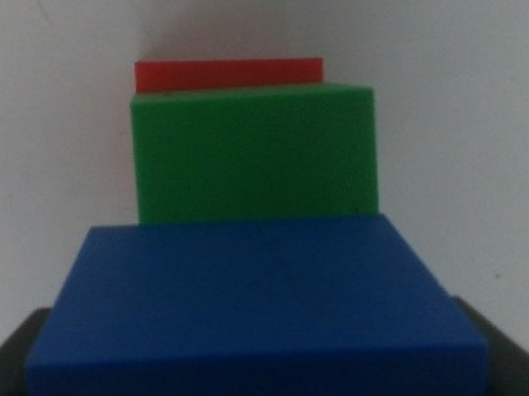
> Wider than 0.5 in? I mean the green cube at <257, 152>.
yes
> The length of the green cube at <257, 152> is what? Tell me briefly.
2.0 in, roughly.
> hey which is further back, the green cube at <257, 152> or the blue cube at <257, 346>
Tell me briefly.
I think the green cube.
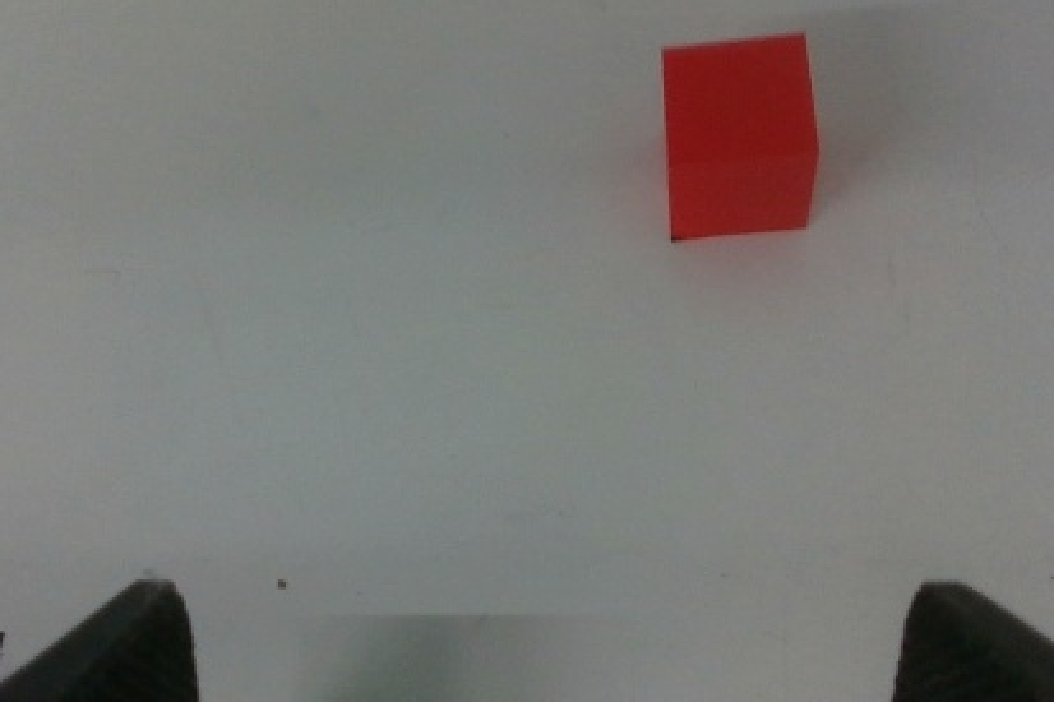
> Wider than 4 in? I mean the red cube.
no
